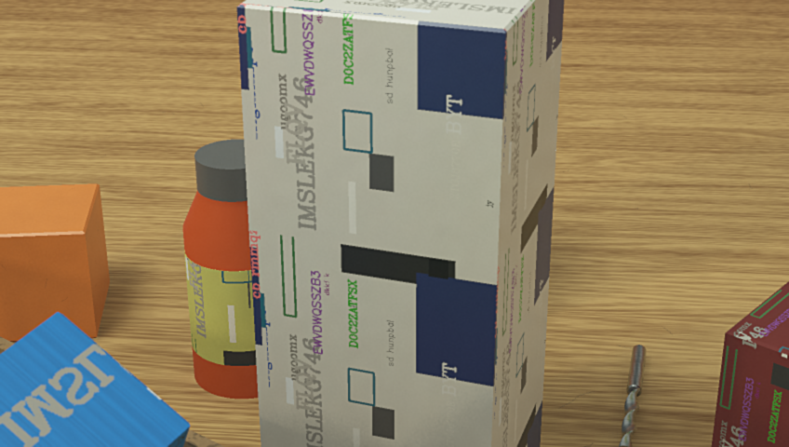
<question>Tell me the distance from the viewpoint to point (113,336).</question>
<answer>21.8 in</answer>
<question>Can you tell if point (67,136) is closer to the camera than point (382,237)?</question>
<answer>no</answer>
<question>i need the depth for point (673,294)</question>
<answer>23.1 in</answer>
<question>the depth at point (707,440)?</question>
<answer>19.1 in</answer>
